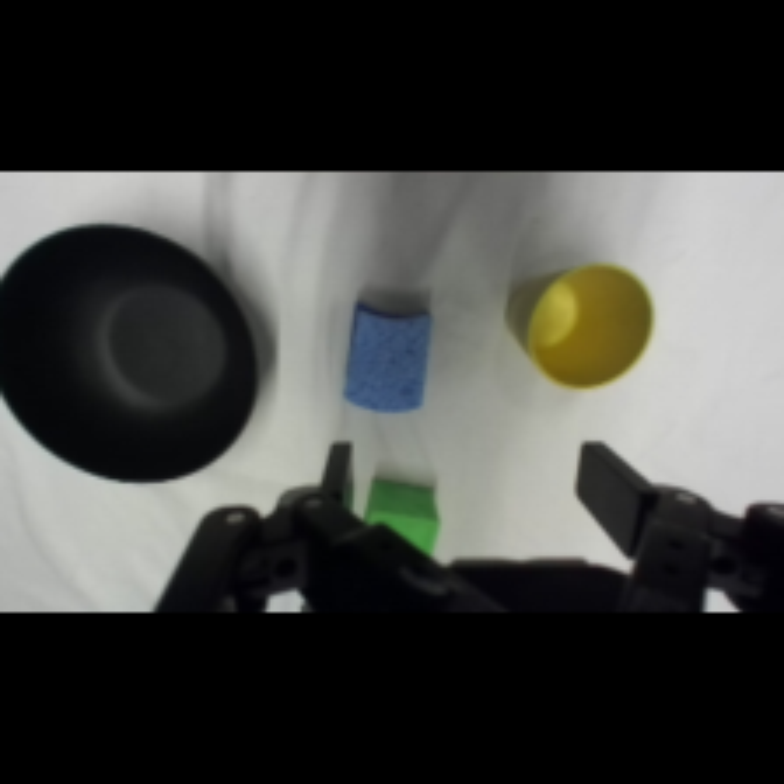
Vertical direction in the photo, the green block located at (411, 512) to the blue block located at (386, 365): up.
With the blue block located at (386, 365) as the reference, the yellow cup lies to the right in the picture.
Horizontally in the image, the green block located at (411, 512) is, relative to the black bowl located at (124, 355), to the right.
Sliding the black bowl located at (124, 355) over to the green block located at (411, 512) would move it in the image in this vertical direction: down.
